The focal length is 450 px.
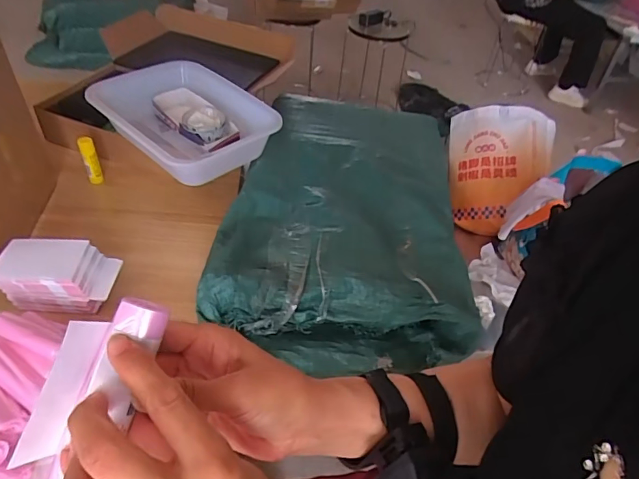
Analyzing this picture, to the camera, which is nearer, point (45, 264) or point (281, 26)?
point (45, 264)

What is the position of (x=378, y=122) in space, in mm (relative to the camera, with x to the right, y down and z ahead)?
(153, -303, 1145)

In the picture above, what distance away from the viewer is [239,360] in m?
0.301

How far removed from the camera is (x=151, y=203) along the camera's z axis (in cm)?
93.5

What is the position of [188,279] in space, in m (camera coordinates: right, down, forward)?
(-0.233, 0.071, 0.811)

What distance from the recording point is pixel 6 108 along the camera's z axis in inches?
31.83

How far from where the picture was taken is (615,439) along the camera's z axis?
0.210 meters

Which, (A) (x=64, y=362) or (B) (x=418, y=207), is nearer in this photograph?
(A) (x=64, y=362)

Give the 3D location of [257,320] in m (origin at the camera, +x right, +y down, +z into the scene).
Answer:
(-0.097, 0.129, 0.715)

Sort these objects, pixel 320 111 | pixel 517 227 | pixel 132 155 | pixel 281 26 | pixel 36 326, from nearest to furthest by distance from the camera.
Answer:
pixel 36 326 → pixel 517 227 → pixel 132 155 → pixel 320 111 → pixel 281 26

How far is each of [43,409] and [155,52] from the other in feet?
3.988

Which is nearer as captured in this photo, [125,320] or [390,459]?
[125,320]

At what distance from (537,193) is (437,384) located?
0.561m

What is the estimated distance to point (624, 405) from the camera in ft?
0.699

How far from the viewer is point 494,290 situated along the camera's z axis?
0.887m

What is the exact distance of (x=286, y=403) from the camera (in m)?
0.291

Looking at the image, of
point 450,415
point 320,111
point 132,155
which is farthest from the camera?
point 320,111

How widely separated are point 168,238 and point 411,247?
1.524ft

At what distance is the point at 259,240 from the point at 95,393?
1.874 feet

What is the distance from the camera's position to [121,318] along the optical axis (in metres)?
0.262

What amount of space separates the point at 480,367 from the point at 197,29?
134.6 centimetres

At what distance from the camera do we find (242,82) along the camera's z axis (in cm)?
130.0

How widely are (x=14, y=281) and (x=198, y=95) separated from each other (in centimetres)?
54.8
